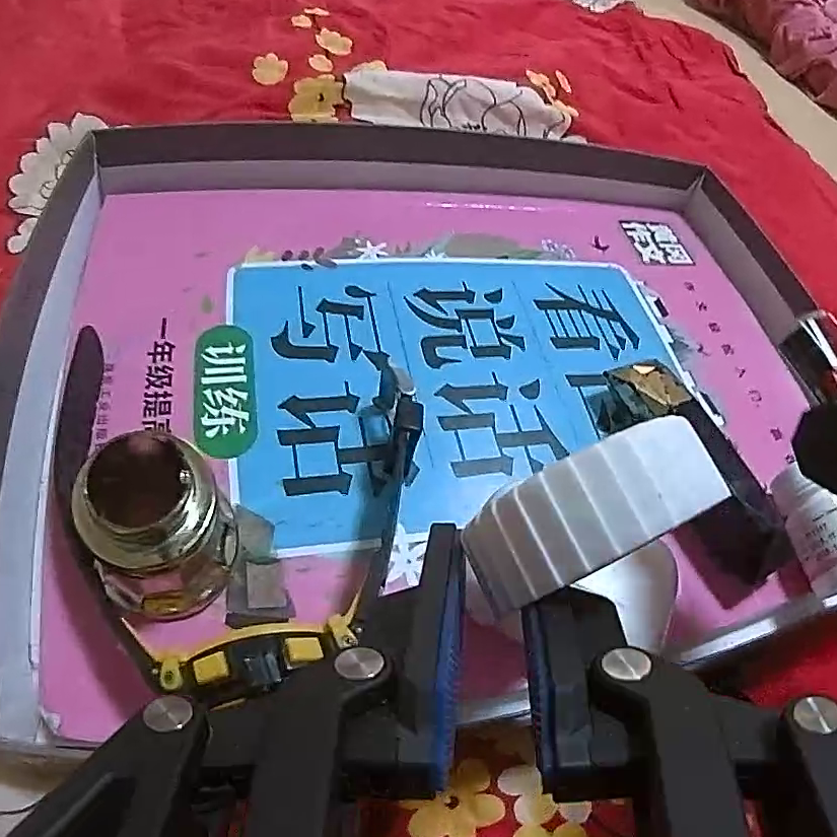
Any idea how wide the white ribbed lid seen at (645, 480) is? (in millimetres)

Maybe 18 millimetres.

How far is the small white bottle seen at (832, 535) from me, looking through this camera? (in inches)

7.0 inches, roughly.

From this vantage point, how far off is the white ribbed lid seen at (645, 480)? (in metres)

It's about 0.097 metres away.

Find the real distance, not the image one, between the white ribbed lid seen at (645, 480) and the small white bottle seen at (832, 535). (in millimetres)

About 123 millimetres.

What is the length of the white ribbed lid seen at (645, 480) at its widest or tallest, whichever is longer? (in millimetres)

Maybe 45 millimetres.

